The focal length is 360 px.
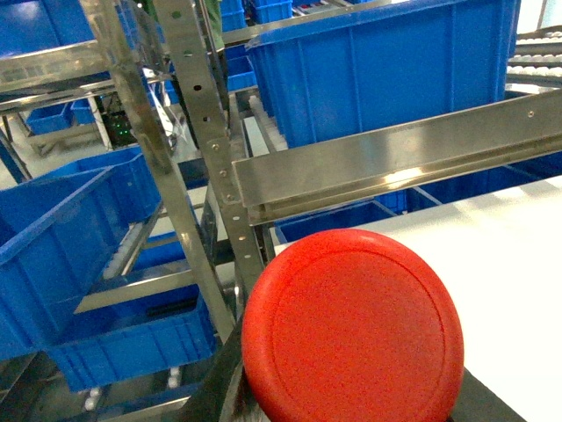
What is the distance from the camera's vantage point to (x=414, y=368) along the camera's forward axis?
0.061 m

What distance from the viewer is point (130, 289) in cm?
66.8

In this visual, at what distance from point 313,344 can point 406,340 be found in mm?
16

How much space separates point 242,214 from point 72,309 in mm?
332

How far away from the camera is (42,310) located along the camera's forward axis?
52.4 centimetres

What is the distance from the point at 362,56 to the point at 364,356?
46.1cm

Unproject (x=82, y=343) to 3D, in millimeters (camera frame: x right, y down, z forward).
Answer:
(-533, 326, 920)

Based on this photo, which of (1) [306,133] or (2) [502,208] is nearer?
(1) [306,133]

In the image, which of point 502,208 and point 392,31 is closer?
point 392,31

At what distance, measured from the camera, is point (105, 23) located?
17.90 inches

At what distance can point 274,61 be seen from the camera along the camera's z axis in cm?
44.9

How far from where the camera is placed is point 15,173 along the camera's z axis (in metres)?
1.195

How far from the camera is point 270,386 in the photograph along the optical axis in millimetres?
60

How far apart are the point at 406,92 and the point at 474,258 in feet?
0.841

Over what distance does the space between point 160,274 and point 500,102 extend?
2.098 feet

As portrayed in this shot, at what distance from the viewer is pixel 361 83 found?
0.468 m

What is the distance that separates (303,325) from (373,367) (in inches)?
0.56

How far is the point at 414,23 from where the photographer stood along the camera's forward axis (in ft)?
1.445

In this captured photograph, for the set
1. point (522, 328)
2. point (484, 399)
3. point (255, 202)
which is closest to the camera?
point (484, 399)

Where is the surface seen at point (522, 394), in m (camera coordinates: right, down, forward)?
(0.234, 0.175, 0.348)

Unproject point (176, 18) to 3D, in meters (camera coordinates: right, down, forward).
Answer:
(-0.151, -0.274, 0.482)

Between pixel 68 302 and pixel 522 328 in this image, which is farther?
pixel 68 302

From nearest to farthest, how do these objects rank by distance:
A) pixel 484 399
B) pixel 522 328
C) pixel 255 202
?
pixel 484 399
pixel 522 328
pixel 255 202
